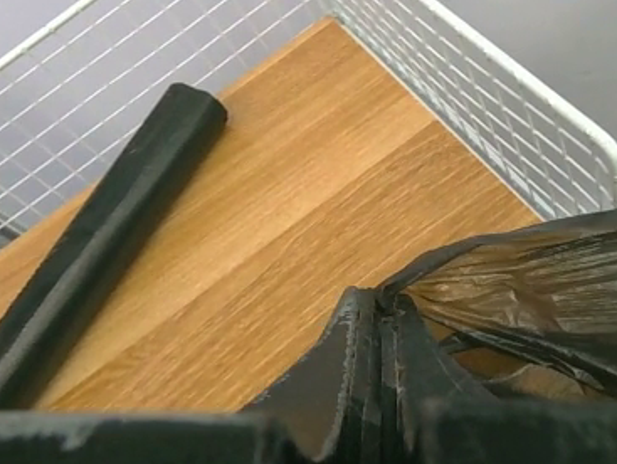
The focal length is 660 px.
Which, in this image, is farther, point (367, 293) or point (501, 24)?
point (501, 24)

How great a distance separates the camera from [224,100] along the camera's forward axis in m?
0.311

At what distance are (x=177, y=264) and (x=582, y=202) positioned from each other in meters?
0.160

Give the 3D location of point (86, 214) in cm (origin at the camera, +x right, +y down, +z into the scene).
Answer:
(-8.6, -0.7, 27.0)

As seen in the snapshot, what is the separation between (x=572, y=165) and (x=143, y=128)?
7.16 inches

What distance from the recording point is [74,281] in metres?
0.261

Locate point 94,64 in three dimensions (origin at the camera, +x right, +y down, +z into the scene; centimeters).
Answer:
(-14.1, -11.2, 45.8)

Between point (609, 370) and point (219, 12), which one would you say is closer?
point (609, 370)

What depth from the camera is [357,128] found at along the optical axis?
0.874 feet

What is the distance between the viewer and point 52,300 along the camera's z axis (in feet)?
0.847

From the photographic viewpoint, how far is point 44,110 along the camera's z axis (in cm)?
49.0

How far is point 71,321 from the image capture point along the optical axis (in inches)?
10.26

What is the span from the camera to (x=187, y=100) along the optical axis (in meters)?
0.287

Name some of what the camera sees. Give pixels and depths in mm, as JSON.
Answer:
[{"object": "slim rolled black cylinder", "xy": [89, 253], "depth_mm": 264}, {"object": "wooden shelf", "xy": [274, 202], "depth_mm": 265}]

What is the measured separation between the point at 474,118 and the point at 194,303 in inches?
4.89

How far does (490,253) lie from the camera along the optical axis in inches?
6.31

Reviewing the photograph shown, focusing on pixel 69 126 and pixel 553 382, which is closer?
pixel 553 382
